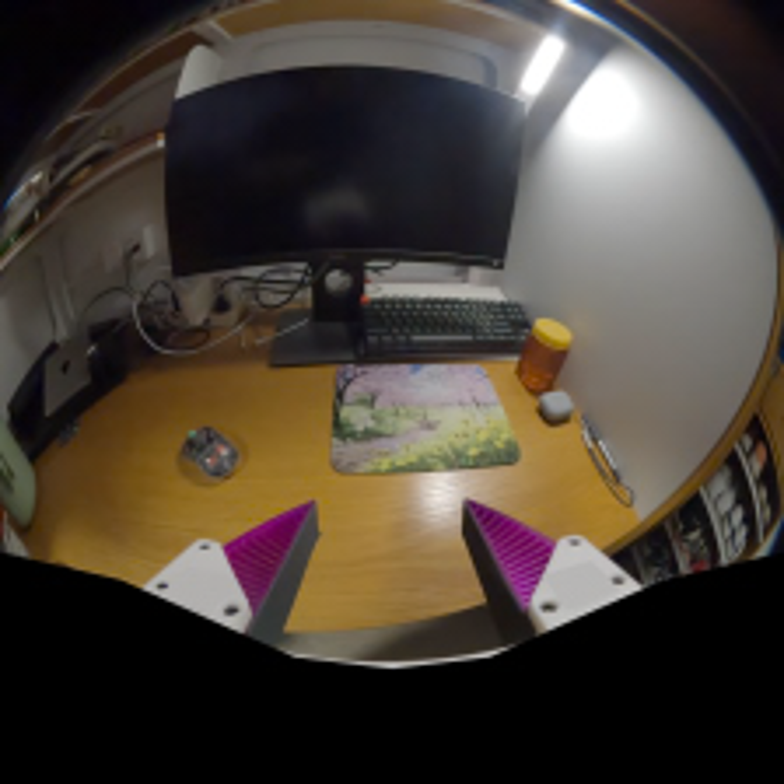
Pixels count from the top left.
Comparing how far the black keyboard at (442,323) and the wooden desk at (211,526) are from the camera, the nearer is the wooden desk.
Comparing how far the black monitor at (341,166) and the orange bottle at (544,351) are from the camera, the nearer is the black monitor.
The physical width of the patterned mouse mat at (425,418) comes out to twenty-seven centimetres.
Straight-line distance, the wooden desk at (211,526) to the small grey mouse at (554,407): fifty-three centimetres.
